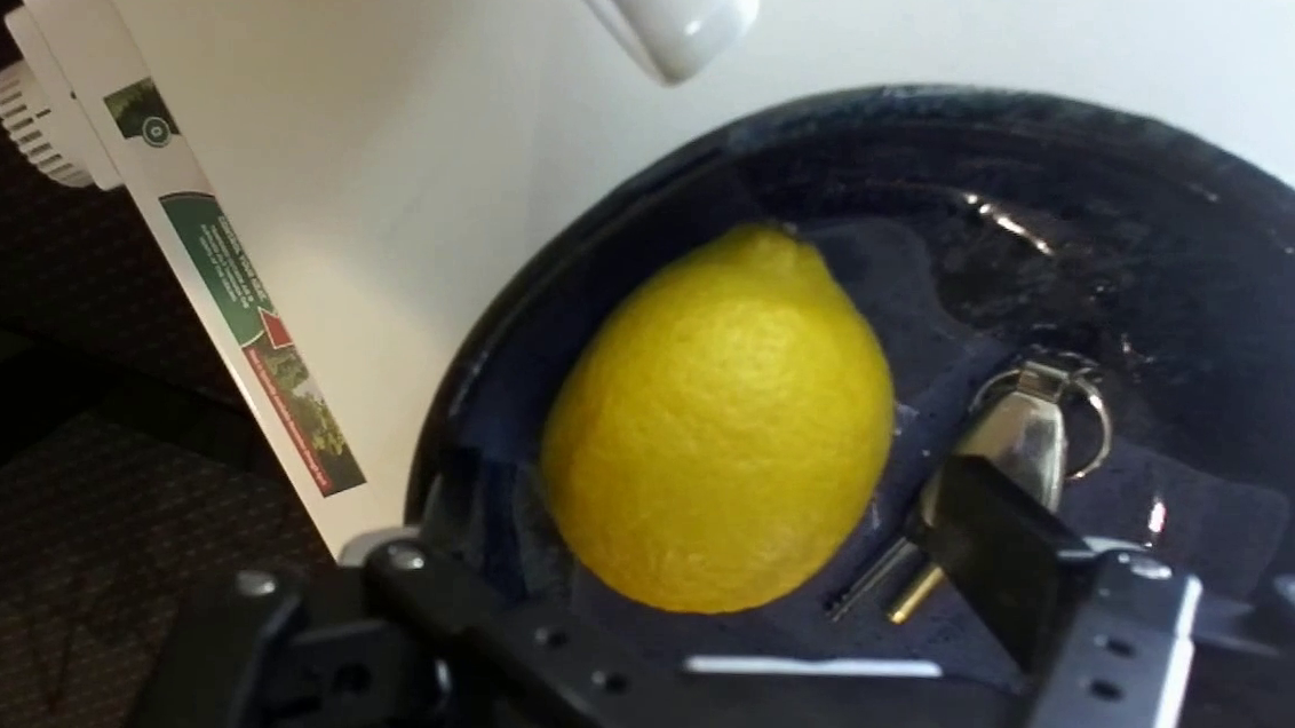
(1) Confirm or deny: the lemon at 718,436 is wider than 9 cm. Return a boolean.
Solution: false
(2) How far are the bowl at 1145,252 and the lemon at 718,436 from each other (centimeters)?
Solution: 9.0 cm
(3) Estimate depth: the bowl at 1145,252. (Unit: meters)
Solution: 0.153 m
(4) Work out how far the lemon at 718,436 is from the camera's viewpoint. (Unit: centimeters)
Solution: 13.3 cm
